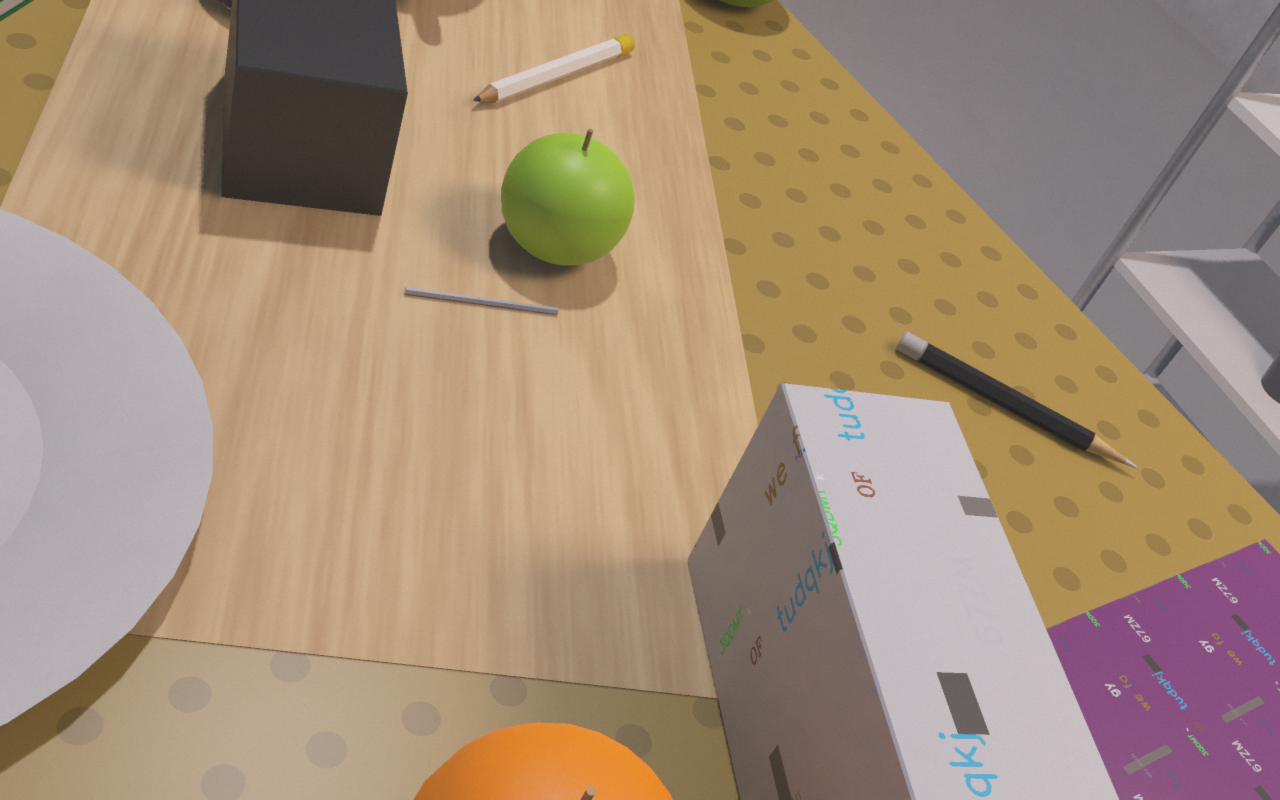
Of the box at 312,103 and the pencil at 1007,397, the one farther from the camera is the pencil.
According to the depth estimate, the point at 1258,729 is 19.4 in from the camera.
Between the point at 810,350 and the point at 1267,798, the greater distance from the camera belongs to the point at 810,350.
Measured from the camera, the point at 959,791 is 13.5 in away.
